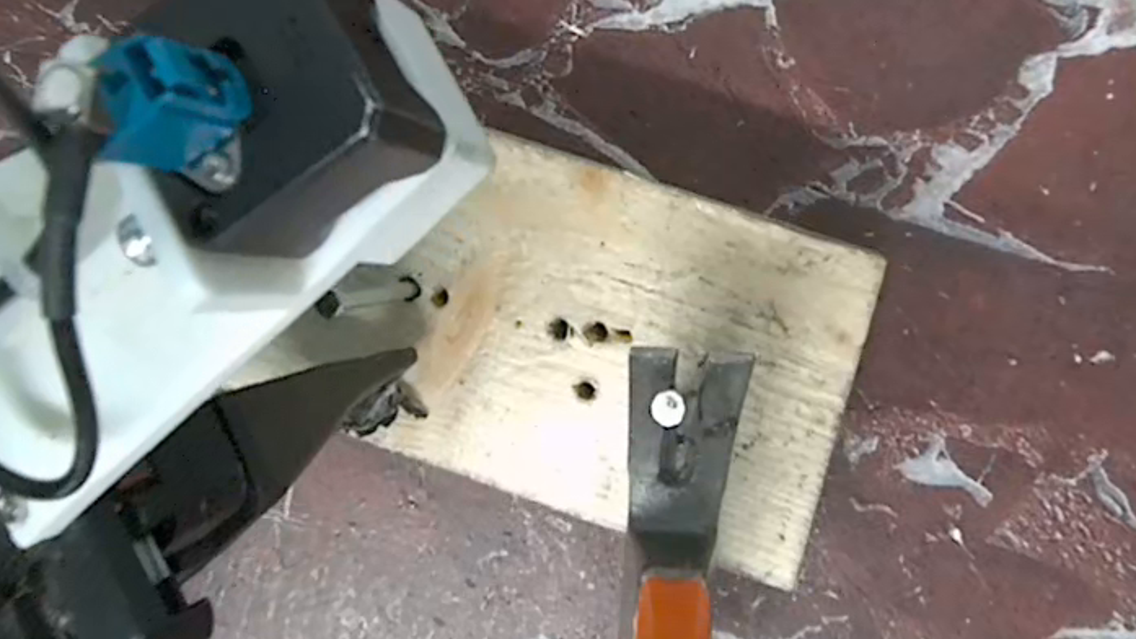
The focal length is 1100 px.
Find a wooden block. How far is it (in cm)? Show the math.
Location: (572, 242)
Endpoints: (570, 512), (675, 191)
Size in the image = sqrt((675 - 570)^2 + (512 - 191)^2) = 338 px
Physical size ≈ 7.9 cm
Depth = focal length * physical size / size in the image = 1100 * 7.9 / 338 = 25.7 cm
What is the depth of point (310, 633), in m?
0.321
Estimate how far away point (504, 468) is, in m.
0.274
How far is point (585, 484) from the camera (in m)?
0.272
